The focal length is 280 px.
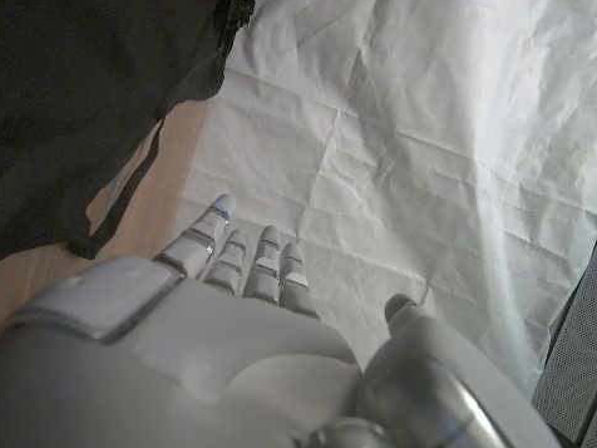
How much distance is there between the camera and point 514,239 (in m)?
0.614

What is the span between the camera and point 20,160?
16.3 cm

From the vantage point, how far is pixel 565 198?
595 mm

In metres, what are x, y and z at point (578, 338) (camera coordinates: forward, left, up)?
(1.154, -1.092, -0.415)

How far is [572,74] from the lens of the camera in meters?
0.575

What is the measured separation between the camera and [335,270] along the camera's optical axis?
59.8 centimetres

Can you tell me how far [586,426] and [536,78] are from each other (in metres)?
1.198

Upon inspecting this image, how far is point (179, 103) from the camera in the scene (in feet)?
1.265

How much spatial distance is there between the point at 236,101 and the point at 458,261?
53.6 centimetres

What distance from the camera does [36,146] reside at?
172 millimetres

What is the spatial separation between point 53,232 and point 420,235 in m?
0.586

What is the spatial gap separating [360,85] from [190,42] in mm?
314

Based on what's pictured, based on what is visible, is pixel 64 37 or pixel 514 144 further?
pixel 514 144

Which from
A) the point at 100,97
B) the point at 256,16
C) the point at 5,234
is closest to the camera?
the point at 5,234

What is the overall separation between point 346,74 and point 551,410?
1463mm

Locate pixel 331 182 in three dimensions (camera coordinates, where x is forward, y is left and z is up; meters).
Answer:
(0.570, -0.065, 0.076)

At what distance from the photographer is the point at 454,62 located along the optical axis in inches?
20.12

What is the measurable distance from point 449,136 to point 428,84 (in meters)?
0.094

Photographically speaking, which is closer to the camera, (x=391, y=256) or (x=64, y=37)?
(x=64, y=37)

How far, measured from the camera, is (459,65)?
1.680 ft

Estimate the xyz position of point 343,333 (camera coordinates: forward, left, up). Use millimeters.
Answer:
(619, -97, -224)

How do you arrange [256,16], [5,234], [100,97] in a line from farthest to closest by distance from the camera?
[256,16] → [100,97] → [5,234]

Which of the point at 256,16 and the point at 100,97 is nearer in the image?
the point at 100,97
